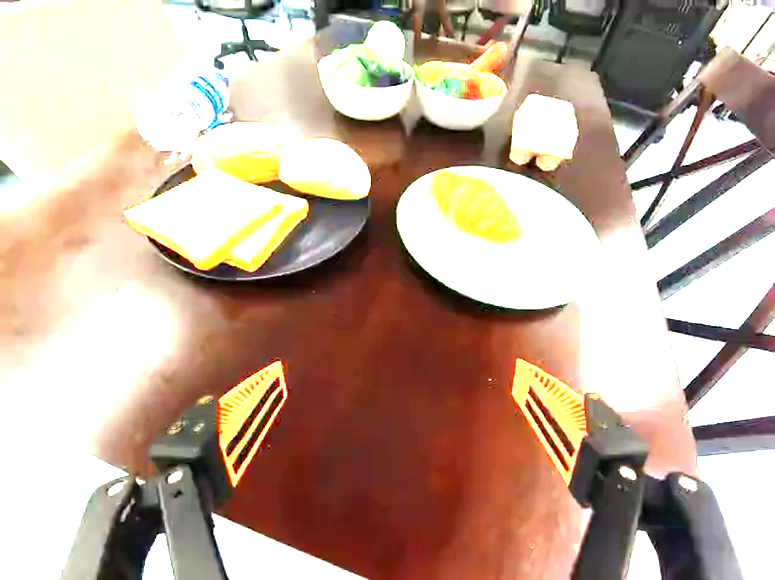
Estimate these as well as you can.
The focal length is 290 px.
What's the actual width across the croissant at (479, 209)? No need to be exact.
7 centimetres or so.

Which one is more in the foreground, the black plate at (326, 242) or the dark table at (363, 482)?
The dark table is the nearer one.

